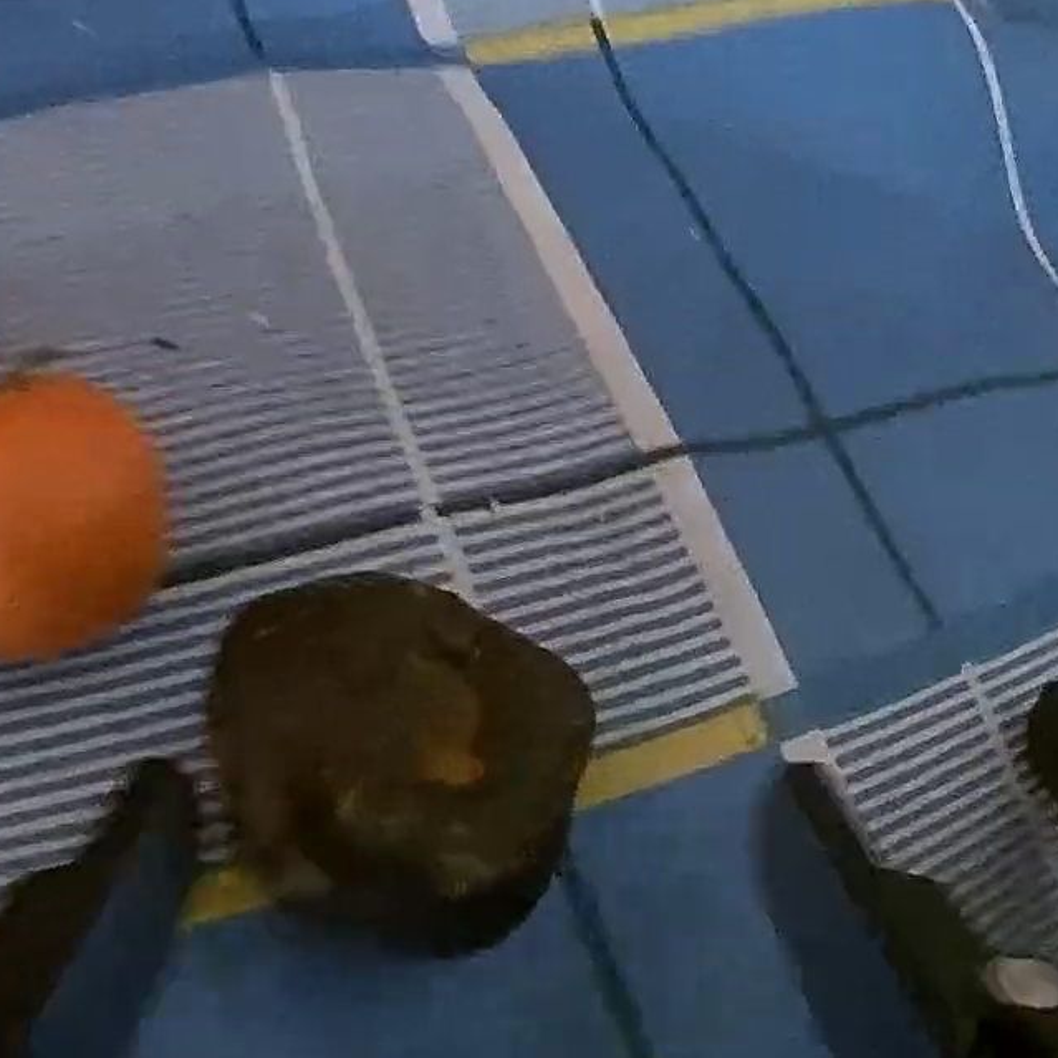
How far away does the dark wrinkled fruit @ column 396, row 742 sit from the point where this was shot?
112 millimeters

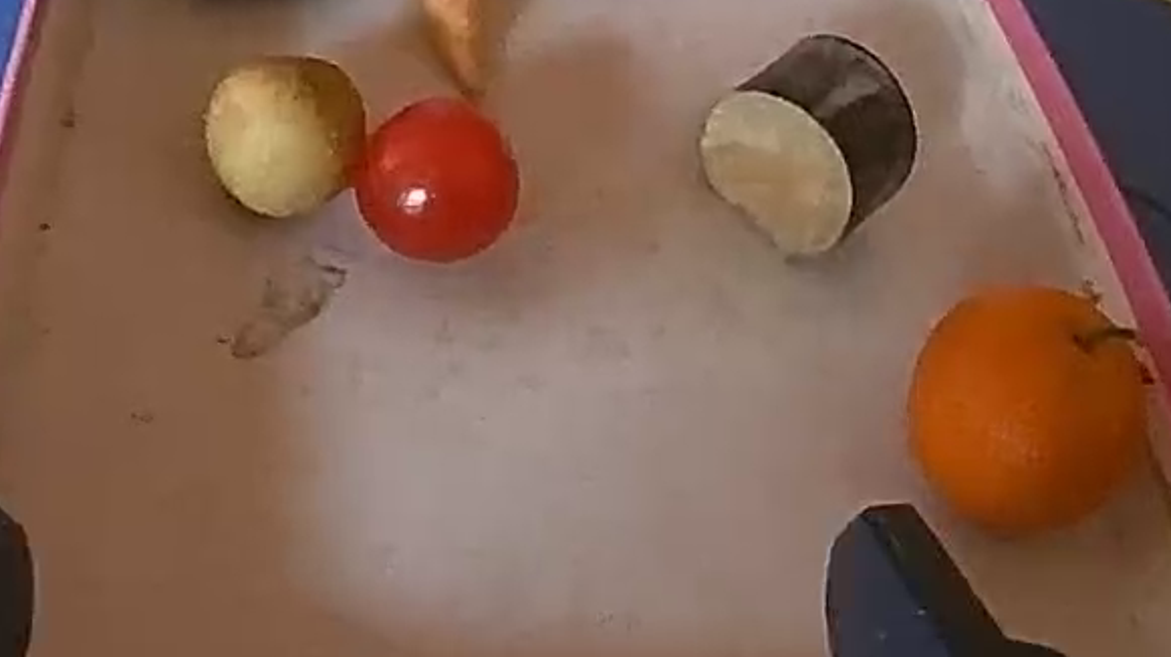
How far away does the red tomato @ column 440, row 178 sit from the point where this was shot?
189 millimeters

